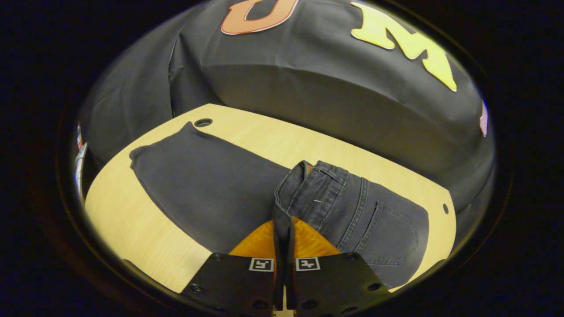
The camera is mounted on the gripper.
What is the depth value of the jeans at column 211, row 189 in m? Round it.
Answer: 0.19 metres.
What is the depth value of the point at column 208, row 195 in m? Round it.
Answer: 0.18 metres.
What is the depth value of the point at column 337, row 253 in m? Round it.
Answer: 0.08 metres.
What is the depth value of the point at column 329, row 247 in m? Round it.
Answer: 0.09 metres.
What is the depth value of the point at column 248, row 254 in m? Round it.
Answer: 0.08 metres.
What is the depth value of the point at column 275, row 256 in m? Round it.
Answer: 0.08 metres.
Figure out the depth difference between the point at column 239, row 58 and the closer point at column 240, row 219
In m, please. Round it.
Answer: 0.09 metres.
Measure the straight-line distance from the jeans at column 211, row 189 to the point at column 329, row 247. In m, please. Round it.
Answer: 0.18 metres.
